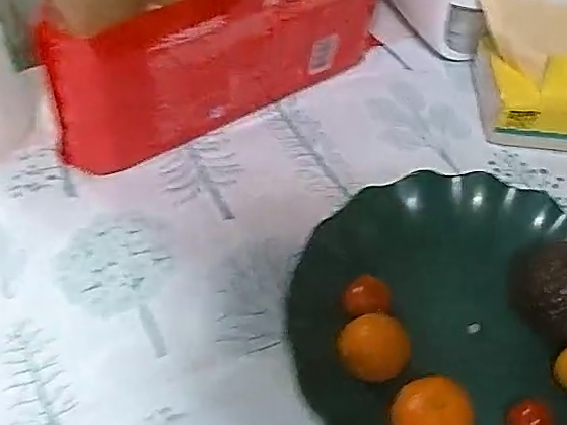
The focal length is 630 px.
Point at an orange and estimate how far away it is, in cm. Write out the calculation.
Position in the image: (371, 343)
Edges: (361, 315), (387, 380)
Span in the image = √((387 − 361)² + (380 − 315)²) = 70 px
True span ≈ 4.0 cm
Depth = focal length × true span / span in the image = 630 × 4.0 / 70 = 36.0 cm
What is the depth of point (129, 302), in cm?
39.1
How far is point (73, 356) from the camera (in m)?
0.366
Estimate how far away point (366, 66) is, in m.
0.537
